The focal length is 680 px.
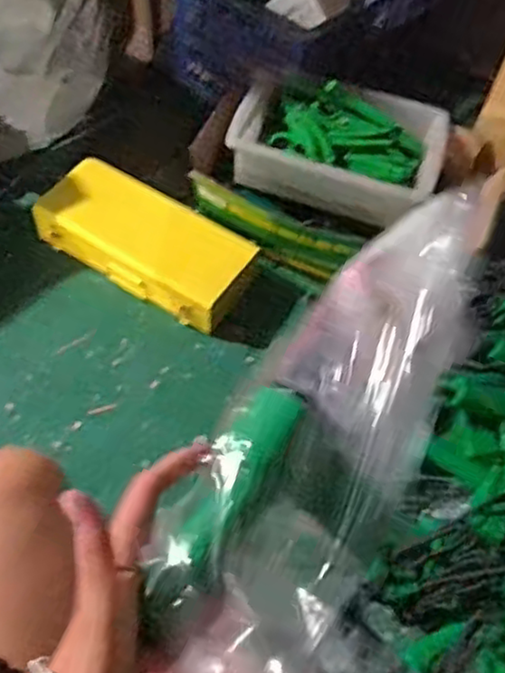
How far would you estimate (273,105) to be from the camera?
4.097 feet

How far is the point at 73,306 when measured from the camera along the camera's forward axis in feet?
3.690

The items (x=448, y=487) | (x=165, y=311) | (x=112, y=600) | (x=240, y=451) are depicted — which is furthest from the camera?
(x=165, y=311)

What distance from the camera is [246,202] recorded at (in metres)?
1.115

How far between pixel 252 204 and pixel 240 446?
78.3cm

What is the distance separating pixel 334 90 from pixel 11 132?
57.1cm

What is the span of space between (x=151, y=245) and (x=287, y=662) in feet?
2.182

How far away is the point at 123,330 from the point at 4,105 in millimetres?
447

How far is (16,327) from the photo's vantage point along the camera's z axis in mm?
1113

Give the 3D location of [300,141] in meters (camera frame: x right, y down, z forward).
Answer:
(0.076, -0.308, 1.096)

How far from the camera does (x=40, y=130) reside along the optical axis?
1234 millimetres

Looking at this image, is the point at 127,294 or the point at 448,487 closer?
the point at 448,487

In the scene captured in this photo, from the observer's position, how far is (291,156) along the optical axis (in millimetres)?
1085

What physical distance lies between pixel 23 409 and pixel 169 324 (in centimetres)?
26.2

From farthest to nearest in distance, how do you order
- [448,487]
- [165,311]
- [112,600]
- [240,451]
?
1. [165,311]
2. [448,487]
3. [240,451]
4. [112,600]

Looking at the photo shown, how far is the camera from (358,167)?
1.102m

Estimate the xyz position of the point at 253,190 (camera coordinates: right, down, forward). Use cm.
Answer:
(0.2, -23.5, 111.0)

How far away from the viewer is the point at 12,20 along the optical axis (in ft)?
3.547

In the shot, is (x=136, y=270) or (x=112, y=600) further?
(x=136, y=270)

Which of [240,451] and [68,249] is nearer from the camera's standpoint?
[240,451]

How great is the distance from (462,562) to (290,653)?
0.801 feet

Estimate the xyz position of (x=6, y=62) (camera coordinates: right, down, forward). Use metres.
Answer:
(-0.401, -0.446, 1.123)

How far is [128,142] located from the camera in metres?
1.521
